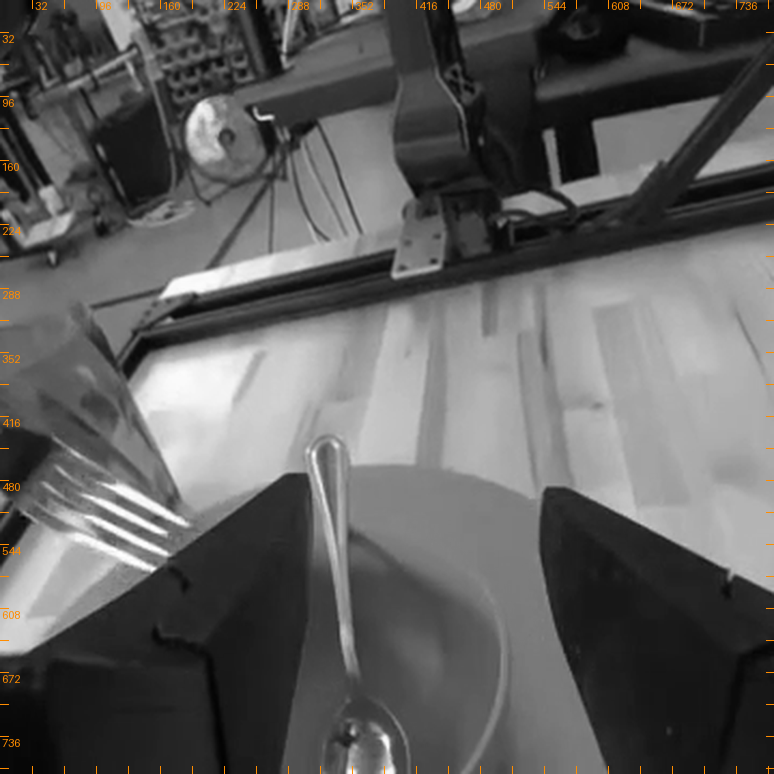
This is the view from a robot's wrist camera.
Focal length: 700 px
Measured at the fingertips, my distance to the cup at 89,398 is 38.8 centimeters.
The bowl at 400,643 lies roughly 24.8 centimeters from the fingertips.
